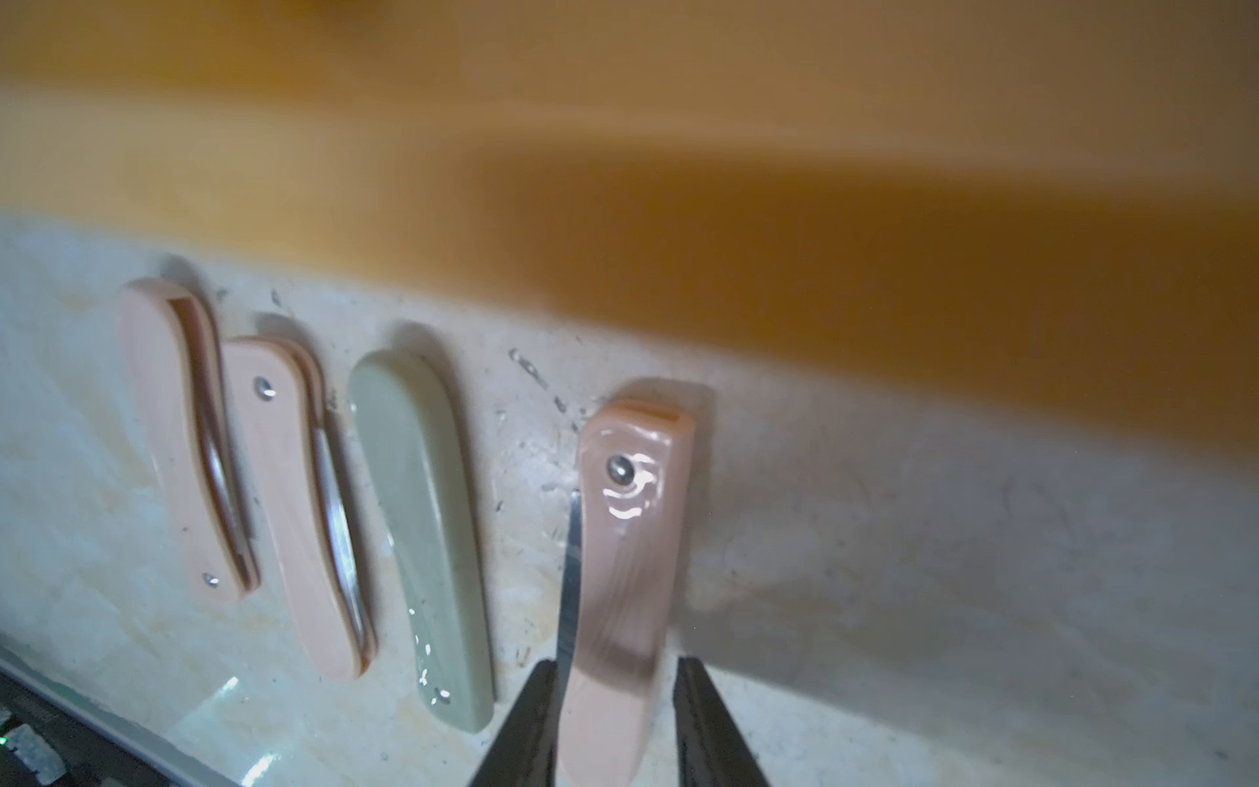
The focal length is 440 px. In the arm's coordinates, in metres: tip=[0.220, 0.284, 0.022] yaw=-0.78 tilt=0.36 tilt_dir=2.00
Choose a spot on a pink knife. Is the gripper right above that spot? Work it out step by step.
Pink knife: at (625, 559)
Where the gripper would land: (623, 661)
Offset right in the image: about 0.002 m
Offset up in the image: about 0.027 m
Image right, in the arm's axes = (cos(yaw), sin(yaw)) = (cos(-0.78), sin(-0.78)) = (0.711, -0.703)
Image up, in the arm's axes = (-sin(yaw), cos(yaw)) = (0.703, 0.711)
Move = offset right * image right + offset up * image up = 0.002 * (0.711, -0.703) + 0.027 * (0.703, 0.711) = (0.020, 0.018) m
New position = tip + move = (0.220, 0.284) + (0.020, 0.018) = (0.240, 0.302) m
Length of the move = sqrt(0.020^2 + 0.018^2) = 0.027 m
Lined up (within 0.02 m)? 0.027 >= 0.02, so no
